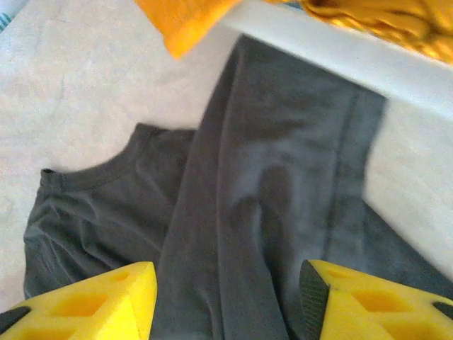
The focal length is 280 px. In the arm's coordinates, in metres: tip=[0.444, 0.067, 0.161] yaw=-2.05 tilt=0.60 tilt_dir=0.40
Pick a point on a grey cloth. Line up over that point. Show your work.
Grey cloth: at (266, 198)
Going straight down, the gripper lands at: (306, 203)
Offset right in the picture ≈ -0.030 m
Offset up in the picture ≈ 0.001 m
Picture right, in the arm's axes = (cos(yaw), sin(yaw)) = (cos(-2.05), sin(-2.05)) = (-0.461, -0.887)
Picture up, in the arm's axes = (-sin(yaw), cos(yaw)) = (0.887, -0.461)
Move = offset right × picture right + offset up × picture up = -0.030 × (-0.461, -0.887) + 0.001 × (0.887, -0.461) = (0.015, 0.026) m
New position = tip + move = (0.444, 0.067) + (0.015, 0.026) = (0.459, 0.093) m
Length of the move = √(0.015² + 0.026²) = 0.030 m
Lined up before moving (within 0.02 m)? 0.030 ≥ 0.02, so no
